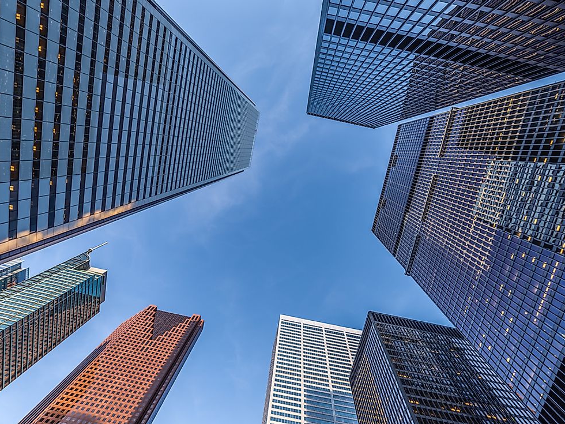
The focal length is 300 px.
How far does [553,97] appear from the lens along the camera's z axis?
76.0 m

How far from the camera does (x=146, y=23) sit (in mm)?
47550

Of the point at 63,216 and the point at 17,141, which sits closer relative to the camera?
the point at 17,141

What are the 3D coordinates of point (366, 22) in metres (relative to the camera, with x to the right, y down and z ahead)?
(16.47, -36.97, 58.75)

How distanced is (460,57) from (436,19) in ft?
66.6

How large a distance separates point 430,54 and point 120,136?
224ft

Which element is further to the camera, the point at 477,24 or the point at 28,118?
the point at 477,24

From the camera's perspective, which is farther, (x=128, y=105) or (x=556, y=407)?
(x=556, y=407)

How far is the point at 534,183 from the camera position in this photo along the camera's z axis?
75.1 metres

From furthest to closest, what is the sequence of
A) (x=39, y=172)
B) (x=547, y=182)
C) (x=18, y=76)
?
(x=547, y=182) → (x=39, y=172) → (x=18, y=76)

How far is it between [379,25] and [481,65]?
33.0 m

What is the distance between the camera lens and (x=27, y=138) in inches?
1218

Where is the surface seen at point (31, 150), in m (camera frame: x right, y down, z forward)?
(-25.41, -6.28, 31.78)

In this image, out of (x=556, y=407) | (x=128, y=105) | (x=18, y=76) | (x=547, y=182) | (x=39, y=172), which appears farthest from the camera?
(x=547, y=182)

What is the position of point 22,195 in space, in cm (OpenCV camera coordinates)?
(-2626, -170, 3164)

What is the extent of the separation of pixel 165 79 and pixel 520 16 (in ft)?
209

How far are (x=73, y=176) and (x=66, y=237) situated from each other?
8728mm

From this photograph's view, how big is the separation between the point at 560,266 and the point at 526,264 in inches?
347

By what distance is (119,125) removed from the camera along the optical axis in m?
46.6

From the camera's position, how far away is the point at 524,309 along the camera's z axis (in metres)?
68.9

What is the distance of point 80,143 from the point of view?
3931cm

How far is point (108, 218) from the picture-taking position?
4990 cm

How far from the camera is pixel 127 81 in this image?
45776mm
